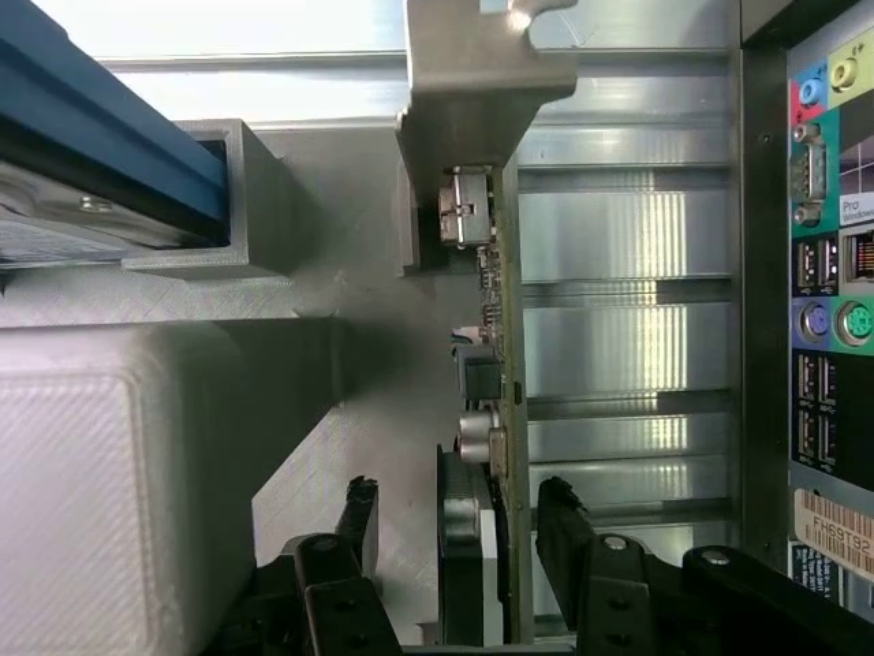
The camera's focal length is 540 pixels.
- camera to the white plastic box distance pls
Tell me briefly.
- From where the picture was taken, the white plastic box is about 4.0 centimeters away.
